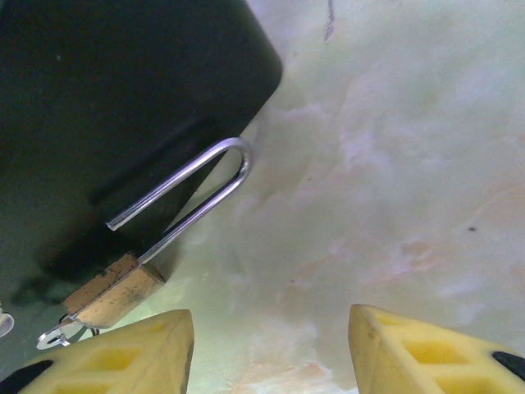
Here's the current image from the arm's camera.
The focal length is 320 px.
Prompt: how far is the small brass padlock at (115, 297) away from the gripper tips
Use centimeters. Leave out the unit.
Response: 5.5

